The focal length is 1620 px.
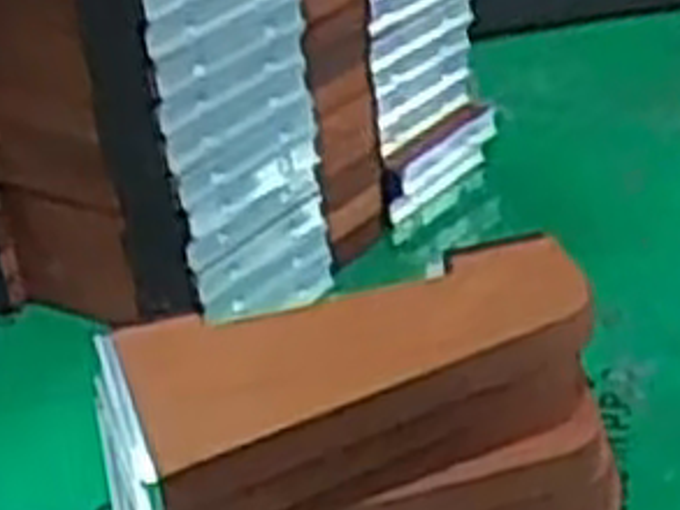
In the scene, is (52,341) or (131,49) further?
(52,341)

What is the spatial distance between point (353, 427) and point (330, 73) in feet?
0.811

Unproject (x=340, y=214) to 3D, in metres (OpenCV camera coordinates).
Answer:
(0.000, -0.018, 0.714)

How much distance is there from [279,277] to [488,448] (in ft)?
0.609

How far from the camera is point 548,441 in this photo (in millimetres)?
519

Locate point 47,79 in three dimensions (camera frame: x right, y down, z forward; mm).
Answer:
(-113, -68, 645)

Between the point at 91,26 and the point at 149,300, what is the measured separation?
0.124 metres

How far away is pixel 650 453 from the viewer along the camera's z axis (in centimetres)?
58.4

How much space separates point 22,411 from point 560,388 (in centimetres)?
23.1

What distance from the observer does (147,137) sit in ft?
1.975

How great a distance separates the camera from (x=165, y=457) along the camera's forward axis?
44.9cm

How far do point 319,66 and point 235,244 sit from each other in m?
0.086

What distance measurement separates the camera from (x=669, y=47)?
932 millimetres

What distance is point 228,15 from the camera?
0.614m

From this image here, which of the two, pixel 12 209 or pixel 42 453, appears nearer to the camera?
pixel 42 453

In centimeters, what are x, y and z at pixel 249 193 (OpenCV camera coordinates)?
(-3.6, -2.4, 65.0)

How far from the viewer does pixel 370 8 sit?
70.0 centimetres

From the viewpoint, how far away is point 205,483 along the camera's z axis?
0.454 meters

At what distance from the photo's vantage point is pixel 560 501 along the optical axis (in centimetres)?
52.3
